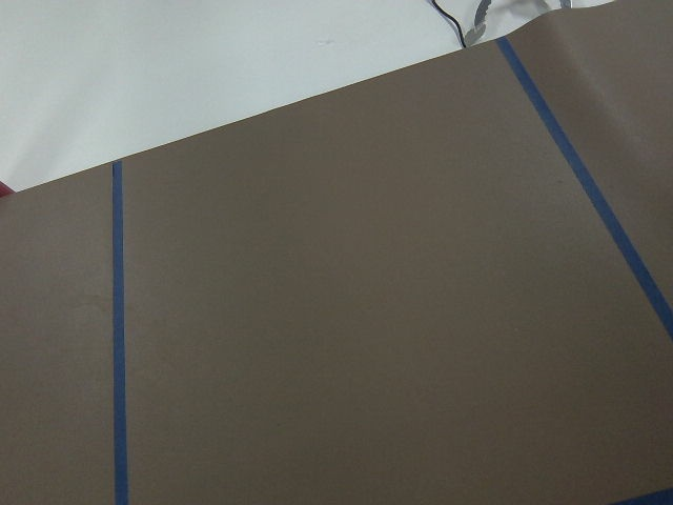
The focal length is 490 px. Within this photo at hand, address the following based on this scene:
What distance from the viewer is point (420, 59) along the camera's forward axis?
0.626 metres

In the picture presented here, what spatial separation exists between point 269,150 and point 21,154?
1.462ft

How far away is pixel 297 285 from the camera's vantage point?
39.8 centimetres

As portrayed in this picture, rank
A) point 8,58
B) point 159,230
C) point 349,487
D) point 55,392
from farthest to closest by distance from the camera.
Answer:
point 8,58 → point 159,230 → point 55,392 → point 349,487

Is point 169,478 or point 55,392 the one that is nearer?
point 169,478

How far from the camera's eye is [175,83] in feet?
2.280

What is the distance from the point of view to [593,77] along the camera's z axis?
43.2 centimetres

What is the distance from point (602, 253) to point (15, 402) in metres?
0.479

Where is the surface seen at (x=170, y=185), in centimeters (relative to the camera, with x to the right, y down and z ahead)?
(-16.0, -6.7, 47.2)

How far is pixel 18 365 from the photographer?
1.363ft

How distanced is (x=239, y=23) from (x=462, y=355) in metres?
0.610

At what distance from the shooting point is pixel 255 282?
0.407 meters

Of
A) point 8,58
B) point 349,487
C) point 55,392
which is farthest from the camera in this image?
point 8,58

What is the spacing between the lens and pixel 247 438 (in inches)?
13.85

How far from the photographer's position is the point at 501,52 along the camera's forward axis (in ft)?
1.529

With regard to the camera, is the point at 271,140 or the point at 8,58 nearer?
the point at 271,140

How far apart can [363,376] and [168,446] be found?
0.153 metres

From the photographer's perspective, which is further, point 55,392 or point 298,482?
point 55,392

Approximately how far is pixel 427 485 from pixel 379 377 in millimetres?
77

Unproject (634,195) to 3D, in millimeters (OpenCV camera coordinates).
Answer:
(230, -47, 377)

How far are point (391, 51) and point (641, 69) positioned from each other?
0.310 metres

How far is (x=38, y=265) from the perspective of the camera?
460 millimetres

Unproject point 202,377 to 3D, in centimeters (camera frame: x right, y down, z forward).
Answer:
(-10.4, 9.4, 37.9)
